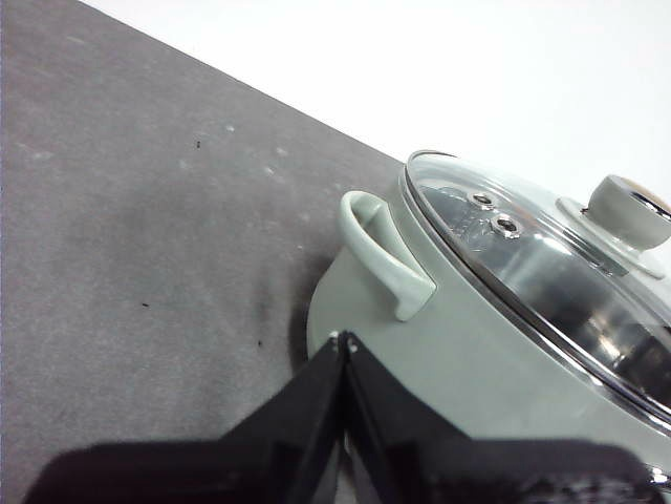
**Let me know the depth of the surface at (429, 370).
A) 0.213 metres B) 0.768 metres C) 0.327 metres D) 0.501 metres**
A) 0.213 metres

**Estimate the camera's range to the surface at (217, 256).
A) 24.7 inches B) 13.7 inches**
B) 13.7 inches

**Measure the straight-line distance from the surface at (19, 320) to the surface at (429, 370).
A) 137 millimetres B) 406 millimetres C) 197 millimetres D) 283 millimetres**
C) 197 millimetres

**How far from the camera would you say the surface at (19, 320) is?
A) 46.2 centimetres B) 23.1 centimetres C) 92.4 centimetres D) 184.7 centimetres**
B) 23.1 centimetres

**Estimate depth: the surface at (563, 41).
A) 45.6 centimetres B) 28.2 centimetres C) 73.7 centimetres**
C) 73.7 centimetres

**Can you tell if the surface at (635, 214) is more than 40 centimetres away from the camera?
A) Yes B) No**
B) No

